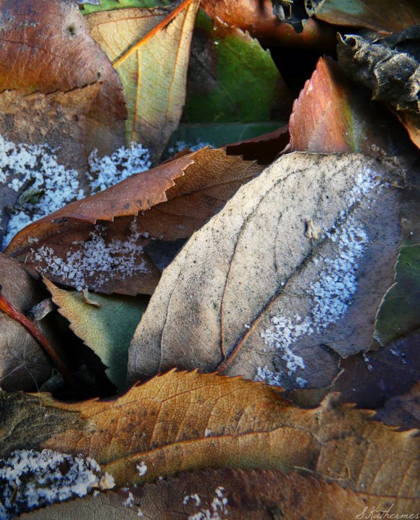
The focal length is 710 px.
the brown leaf with jagged edge at (x=280, y=275) grip opening:
3.1 centimetres
the reddish leaf at (x=124, y=234) distance to camera:
12.3 centimetres
estimated depth of the brown leaf with jagged edge at (x=280, y=275):
11.4 centimetres
